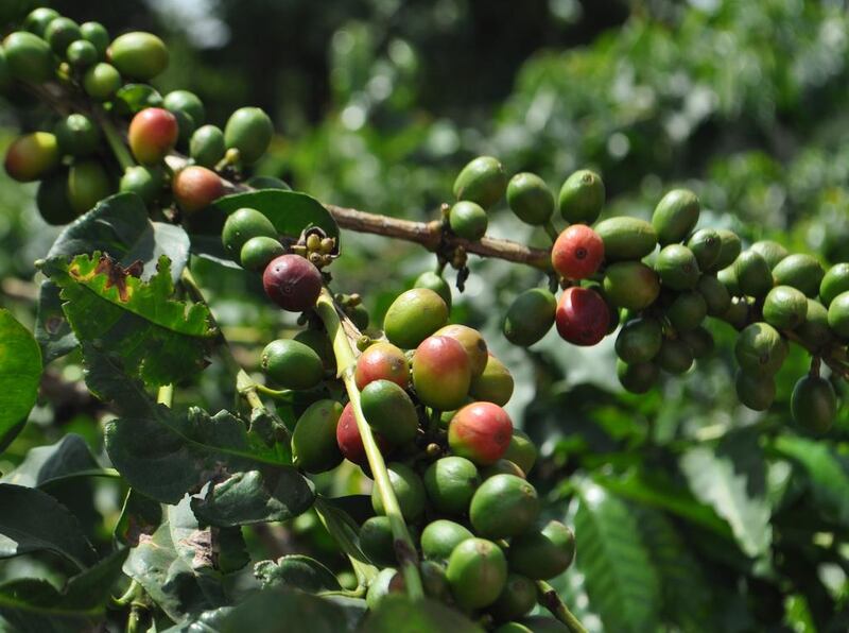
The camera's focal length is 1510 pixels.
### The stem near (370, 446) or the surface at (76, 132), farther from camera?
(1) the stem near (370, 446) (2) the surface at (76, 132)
2

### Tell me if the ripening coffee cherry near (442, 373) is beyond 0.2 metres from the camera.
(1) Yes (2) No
1

